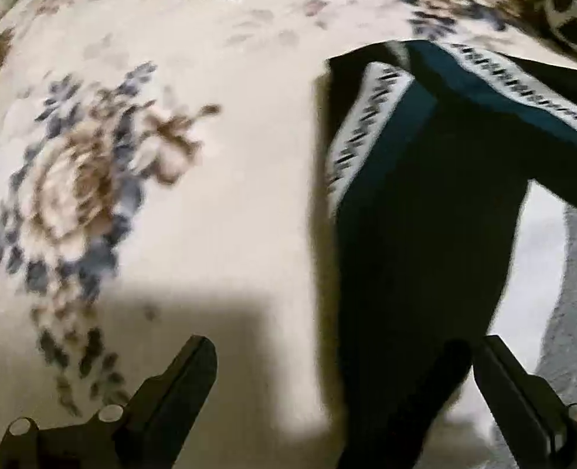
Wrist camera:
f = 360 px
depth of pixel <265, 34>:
231 millimeters
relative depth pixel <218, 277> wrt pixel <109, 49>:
-79 millimeters
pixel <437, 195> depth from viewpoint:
142 millimeters
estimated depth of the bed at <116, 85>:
235 millimeters
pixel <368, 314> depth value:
137 millimeters
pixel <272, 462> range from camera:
142 millimeters
